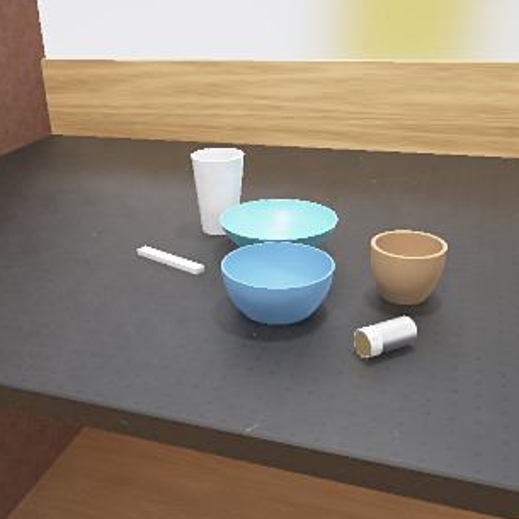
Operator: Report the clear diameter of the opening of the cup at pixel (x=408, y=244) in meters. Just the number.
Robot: 0.066
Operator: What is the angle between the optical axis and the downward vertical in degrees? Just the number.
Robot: 66
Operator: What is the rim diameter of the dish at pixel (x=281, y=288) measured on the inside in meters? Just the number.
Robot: 0.107
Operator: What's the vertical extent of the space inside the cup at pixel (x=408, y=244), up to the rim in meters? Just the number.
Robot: 0.054
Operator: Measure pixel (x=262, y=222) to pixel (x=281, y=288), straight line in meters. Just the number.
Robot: 0.250
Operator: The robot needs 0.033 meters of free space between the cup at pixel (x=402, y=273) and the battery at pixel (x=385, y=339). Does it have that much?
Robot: Yes.
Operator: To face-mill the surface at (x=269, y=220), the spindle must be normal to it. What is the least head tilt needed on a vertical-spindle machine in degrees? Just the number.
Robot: 46
